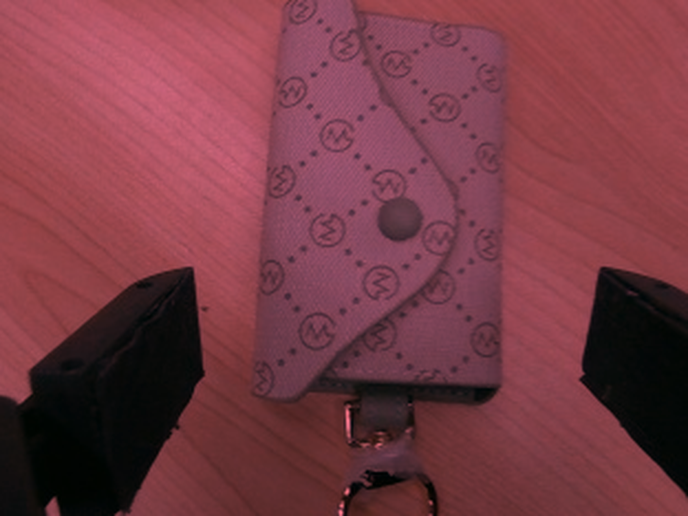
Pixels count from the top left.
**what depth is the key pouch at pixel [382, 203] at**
4.5 inches

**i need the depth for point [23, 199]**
5.3 inches

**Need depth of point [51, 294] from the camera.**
5.2 inches

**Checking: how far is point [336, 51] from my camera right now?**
4.8 inches

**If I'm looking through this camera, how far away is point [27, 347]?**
5.1 inches

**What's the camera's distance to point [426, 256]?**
4.4 inches

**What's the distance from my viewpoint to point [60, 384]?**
2.4 inches

